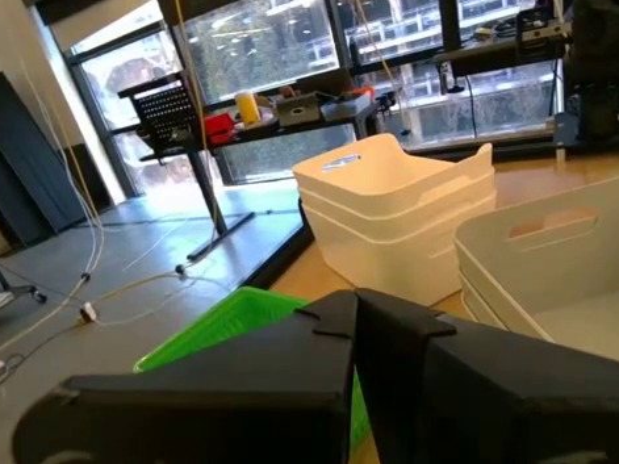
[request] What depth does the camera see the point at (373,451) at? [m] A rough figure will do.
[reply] 0.28 meters
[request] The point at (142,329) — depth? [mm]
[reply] 2427 millimeters
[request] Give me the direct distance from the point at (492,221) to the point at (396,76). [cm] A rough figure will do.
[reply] 317 centimeters
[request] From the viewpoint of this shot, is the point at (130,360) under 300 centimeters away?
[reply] Yes
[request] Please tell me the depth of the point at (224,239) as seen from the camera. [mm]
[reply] 3493 millimeters
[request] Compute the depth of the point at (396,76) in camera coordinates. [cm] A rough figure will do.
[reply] 318 centimeters
